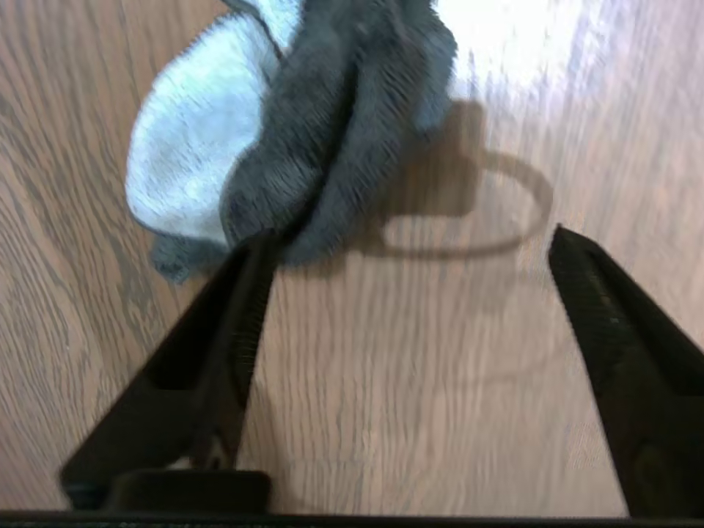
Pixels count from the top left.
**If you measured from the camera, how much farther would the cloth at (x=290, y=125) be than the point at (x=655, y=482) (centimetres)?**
8.1 centimeters.

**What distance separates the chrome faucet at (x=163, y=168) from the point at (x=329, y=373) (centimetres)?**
Not visible.

